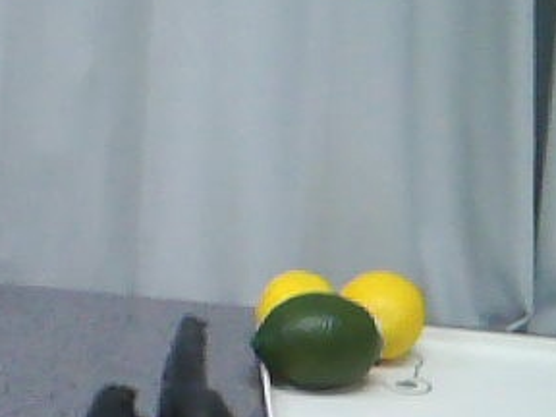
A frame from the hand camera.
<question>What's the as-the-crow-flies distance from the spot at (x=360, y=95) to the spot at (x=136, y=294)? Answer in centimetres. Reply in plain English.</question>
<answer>The estimated distance from the spot at (x=136, y=294) to the spot at (x=360, y=95) is 25.5 cm.</answer>
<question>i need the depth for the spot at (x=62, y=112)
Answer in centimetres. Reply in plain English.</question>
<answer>The spot at (x=62, y=112) appears at a camera distance of 77.6 cm.</answer>
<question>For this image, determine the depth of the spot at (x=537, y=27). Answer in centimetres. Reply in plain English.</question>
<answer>The image puts the spot at (x=537, y=27) at a depth of 79.0 cm.</answer>
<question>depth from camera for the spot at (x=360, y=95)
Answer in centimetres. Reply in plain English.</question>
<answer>In camera coordinates, the spot at (x=360, y=95) has a depth of 79.2 cm.</answer>
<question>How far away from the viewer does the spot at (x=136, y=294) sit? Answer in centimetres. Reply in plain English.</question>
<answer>The range from the camera to the spot at (x=136, y=294) is 82.0 cm.</answer>
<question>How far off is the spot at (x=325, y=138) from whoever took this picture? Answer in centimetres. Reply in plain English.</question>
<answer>The distance between the camera and the spot at (x=325, y=138) comes out to 79.9 cm.</answer>
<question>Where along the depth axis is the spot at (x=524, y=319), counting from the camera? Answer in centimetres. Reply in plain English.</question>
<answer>Relative to the camera, the spot at (x=524, y=319) sits at a depth of 84.5 cm.</answer>
